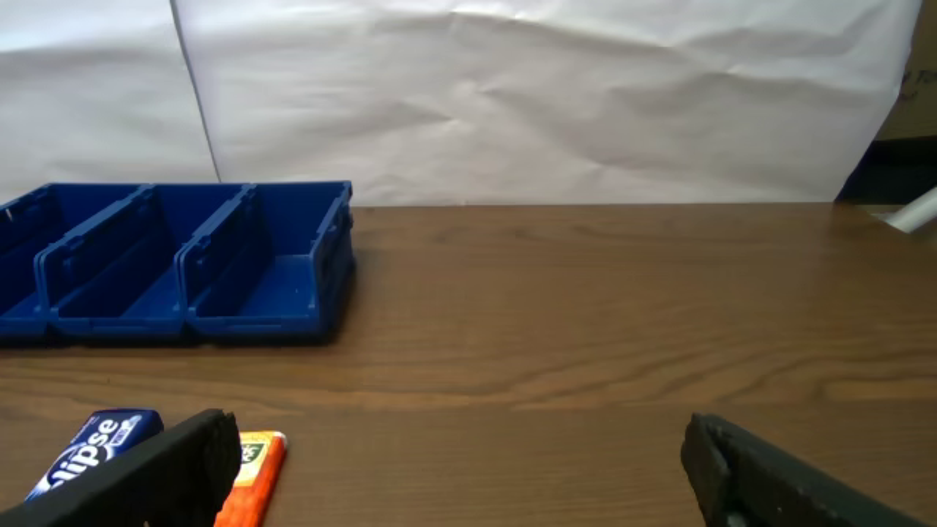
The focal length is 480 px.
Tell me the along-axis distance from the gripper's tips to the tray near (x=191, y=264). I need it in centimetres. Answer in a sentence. Only counting the approach direction, the tray near (x=191, y=264) is forward of the fingertip plane by 23.0 centimetres.
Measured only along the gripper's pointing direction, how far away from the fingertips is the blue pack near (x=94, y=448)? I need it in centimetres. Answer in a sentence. Moving straight along its axis, the tool tip reaches the level of the blue pack near (x=94, y=448) after 10.8 centimetres.
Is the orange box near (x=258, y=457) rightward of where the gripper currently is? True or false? false
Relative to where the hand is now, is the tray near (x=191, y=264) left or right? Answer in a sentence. The tray near (x=191, y=264) lies to the gripper's left.
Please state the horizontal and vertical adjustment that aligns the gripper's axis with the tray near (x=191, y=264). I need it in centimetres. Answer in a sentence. Aligning the claw with the tray near (x=191, y=264) in gripper coordinates takes 20.5 centimetres left and 8.9 centimetres down.
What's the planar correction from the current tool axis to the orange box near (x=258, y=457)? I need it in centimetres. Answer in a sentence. Aligning the claw with the orange box near (x=258, y=457) in the gripper's own frame takes 12.0 centimetres left and 14.8 centimetres down.
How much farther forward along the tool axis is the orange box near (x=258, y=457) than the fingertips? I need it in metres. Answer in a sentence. Projected onto the approach axis, the distance from the fingertips to the orange box near (x=258, y=457) comes to 0.111 metres.
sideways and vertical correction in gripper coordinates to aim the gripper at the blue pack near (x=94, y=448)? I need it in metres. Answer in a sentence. To center the blue pack near (x=94, y=448) on the tool axis, the gripper moves 0.209 metres left and 0.140 metres down.
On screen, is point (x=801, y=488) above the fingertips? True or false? False.
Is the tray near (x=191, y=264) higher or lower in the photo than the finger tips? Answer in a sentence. In the photo, the tray near (x=191, y=264) appears higher than the finger tips.
